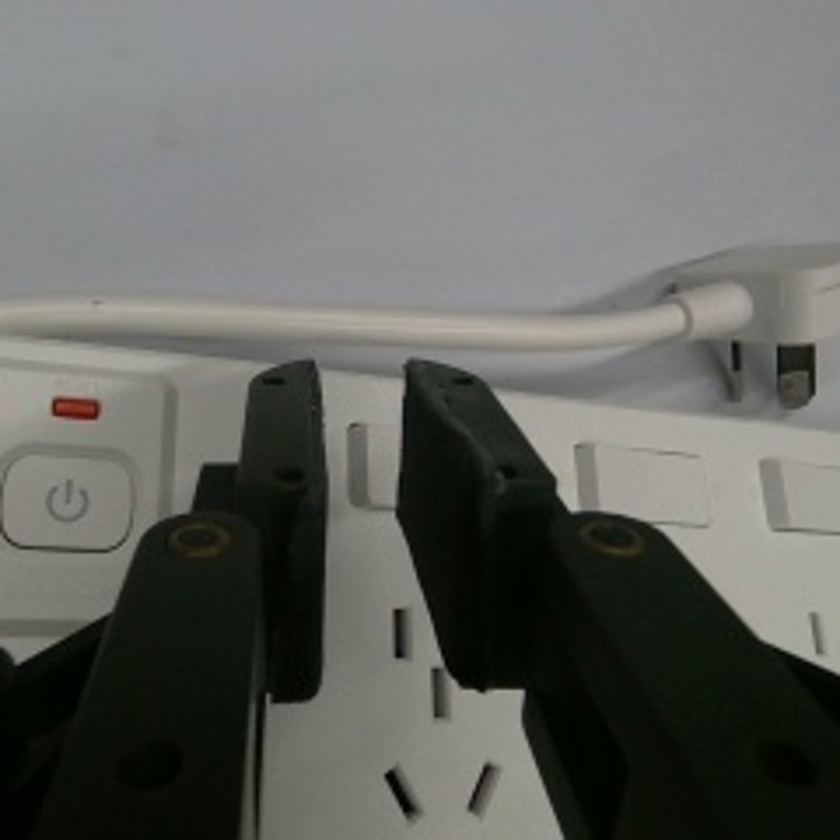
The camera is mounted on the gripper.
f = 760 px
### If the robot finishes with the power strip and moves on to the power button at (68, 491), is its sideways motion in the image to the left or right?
left

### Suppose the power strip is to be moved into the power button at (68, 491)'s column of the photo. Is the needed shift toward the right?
no

